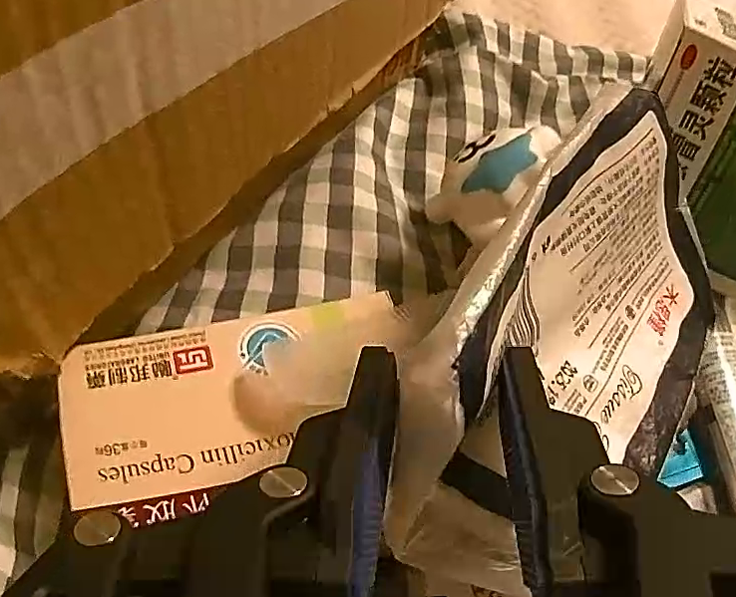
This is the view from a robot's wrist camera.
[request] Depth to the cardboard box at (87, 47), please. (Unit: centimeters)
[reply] 10.8
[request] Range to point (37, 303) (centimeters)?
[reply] 13.5
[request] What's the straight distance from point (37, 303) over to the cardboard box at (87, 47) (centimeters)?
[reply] 6.3
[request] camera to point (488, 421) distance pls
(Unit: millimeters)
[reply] 113
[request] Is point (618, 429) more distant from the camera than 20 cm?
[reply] no
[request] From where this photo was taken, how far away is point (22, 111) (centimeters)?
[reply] 10.2
